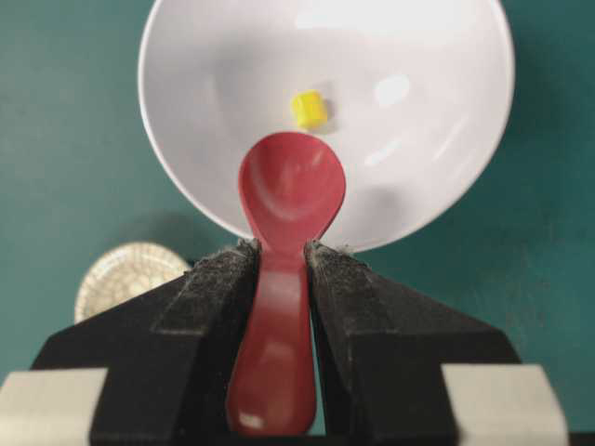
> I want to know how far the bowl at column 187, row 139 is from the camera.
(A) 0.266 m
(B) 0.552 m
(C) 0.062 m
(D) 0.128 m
A
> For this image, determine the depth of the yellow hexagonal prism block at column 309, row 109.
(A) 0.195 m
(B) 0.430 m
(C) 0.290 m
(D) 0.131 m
C
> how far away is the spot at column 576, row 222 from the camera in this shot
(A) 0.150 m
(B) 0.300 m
B
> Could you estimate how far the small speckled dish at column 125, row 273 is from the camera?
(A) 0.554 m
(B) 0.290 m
B
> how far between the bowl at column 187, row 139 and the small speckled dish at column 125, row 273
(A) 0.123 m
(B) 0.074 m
B
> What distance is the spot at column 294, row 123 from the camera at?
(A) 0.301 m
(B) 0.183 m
A
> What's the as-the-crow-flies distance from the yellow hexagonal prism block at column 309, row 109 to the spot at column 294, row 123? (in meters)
0.015 m.
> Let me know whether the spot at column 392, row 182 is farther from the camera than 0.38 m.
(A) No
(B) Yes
A
